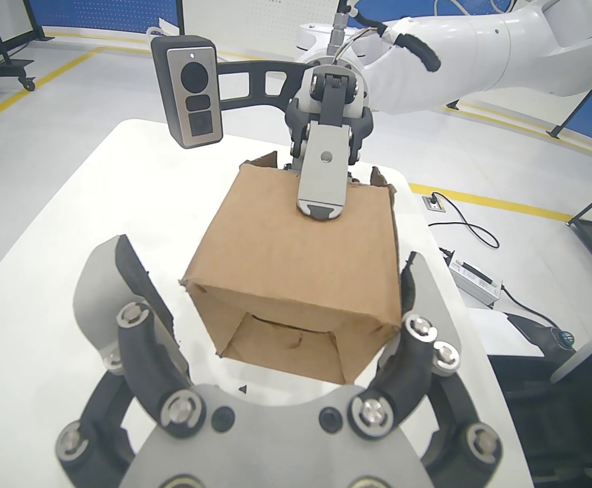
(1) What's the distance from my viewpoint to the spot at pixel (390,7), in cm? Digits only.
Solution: 216.3
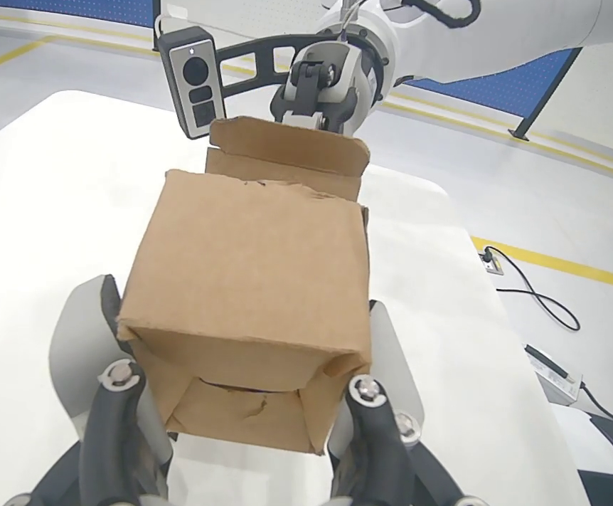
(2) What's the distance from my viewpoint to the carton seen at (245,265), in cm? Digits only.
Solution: 10.2
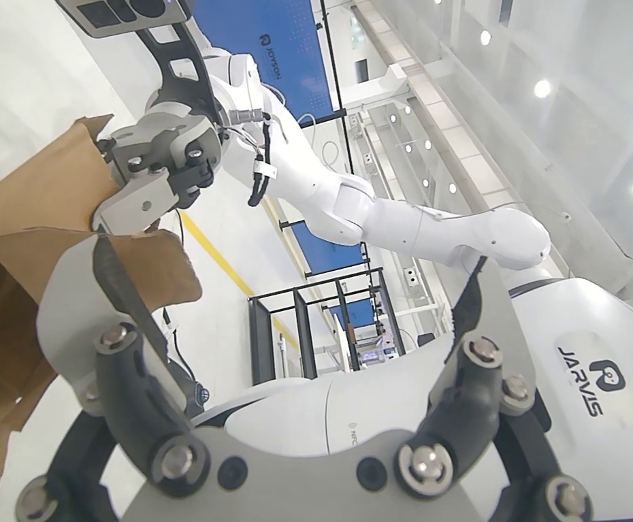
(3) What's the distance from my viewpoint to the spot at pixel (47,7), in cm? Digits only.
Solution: 34.3
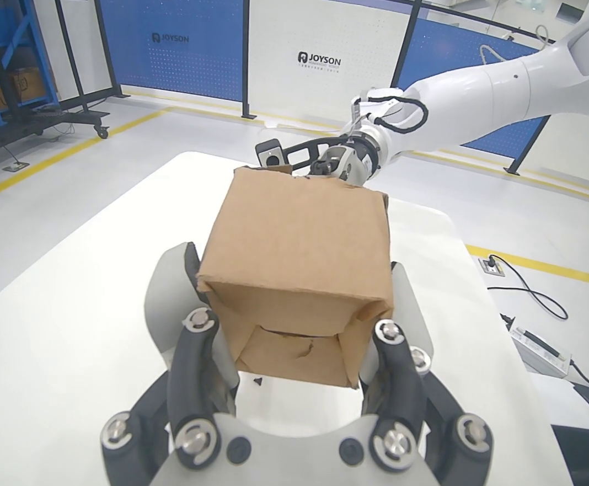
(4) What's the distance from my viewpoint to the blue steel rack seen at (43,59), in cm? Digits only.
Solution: 207.3
